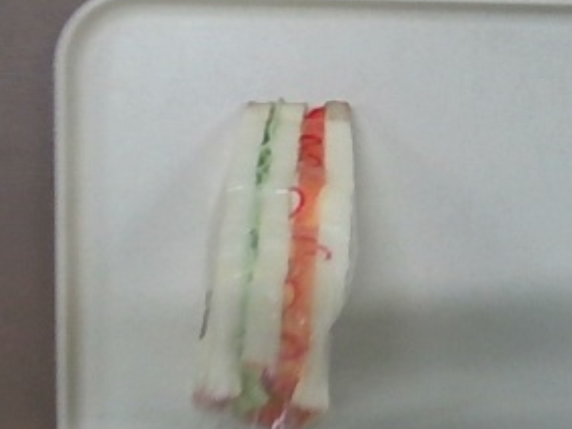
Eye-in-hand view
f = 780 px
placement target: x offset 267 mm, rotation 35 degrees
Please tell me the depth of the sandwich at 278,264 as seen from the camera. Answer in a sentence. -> In this image, the depth of the sandwich at 278,264 is roughly 28.0 centimeters.
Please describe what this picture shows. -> The picture shows a wrapped sandwich with green and orange-red fillings lying on a pale tray, with a brownish surface visible at the left.
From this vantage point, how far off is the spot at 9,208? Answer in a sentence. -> Relative to the camera, the spot at 9,208 sits at a depth of 35.4 centimeters.
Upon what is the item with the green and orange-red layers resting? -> On a pale tray.
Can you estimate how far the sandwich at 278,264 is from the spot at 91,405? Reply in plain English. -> Straight-line distance, the spot at 91,405 to the sandwich at 278,264: 13.6 centimeters.
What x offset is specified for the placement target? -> 267 mm
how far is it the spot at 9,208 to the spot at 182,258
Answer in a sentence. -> Going straight from the spot at 9,208 to the spot at 182,258 covers 8.1 centimeters.
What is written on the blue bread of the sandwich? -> The bread is white, not blue, and no writing is visible on it.
